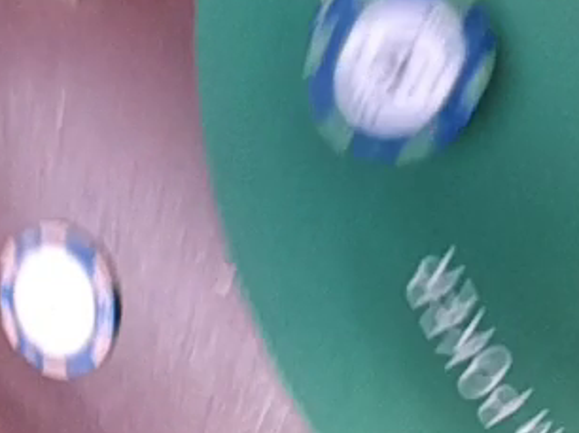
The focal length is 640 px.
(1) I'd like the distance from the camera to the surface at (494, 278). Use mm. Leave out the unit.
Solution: 157
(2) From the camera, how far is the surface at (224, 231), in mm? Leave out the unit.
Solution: 169
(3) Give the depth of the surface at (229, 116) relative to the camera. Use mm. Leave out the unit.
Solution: 165
